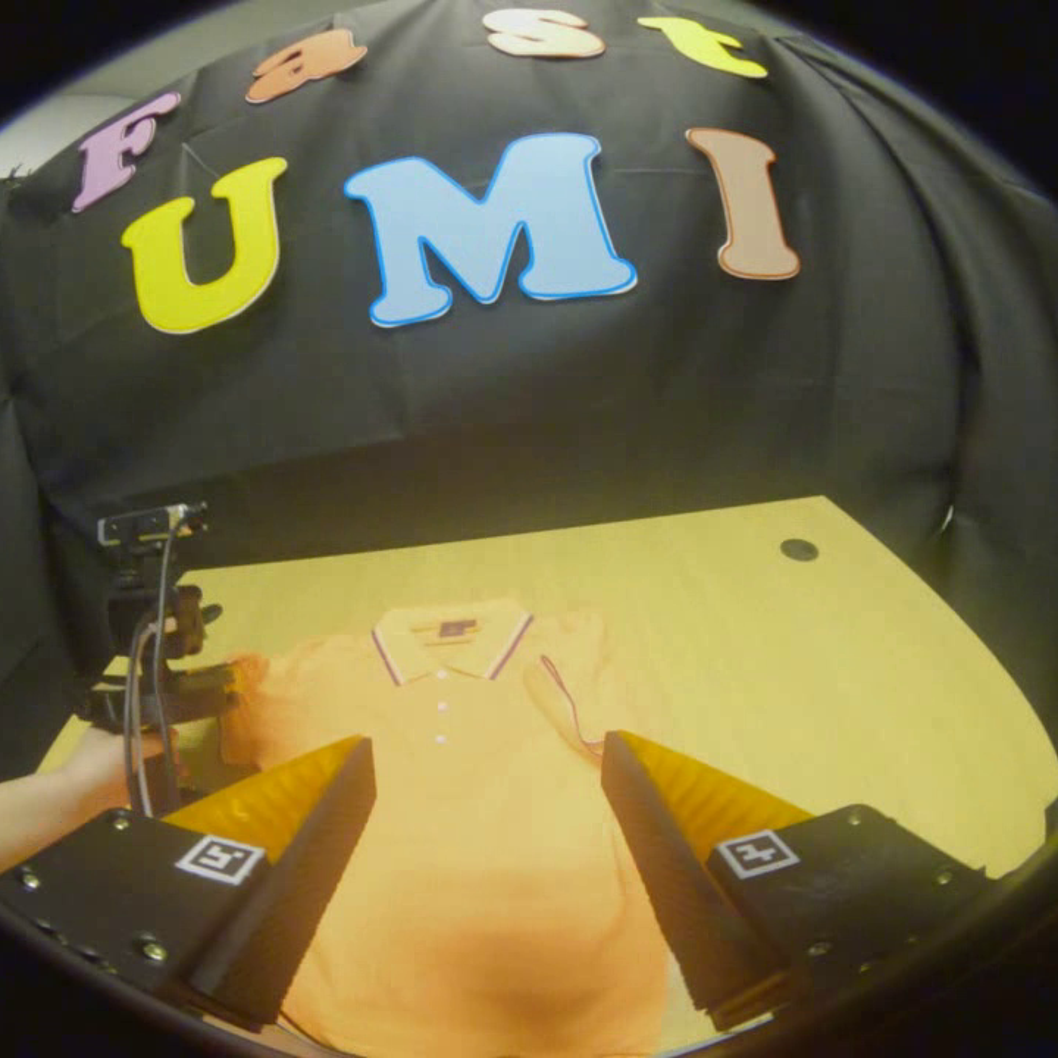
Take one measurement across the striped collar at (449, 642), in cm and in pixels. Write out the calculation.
Physical size ≈ 15.2 cm
Endpoints: (377, 649), (521, 636)
Size in pixels = √((521 - 377)² + (649 - 636)²) = 145 px
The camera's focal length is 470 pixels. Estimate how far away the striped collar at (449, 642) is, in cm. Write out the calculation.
Depth = focal length · physical size / size in pixels = 470 · 15.2 / 145 = 49.3 cm
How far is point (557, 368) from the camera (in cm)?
57.8
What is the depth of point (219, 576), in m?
0.683
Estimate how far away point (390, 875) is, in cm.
24.9
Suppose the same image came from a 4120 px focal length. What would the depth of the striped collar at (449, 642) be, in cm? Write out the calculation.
Depth = focal length · physical size / size in pixels = 4120 · 15.2 / 145 = 431.9 cm
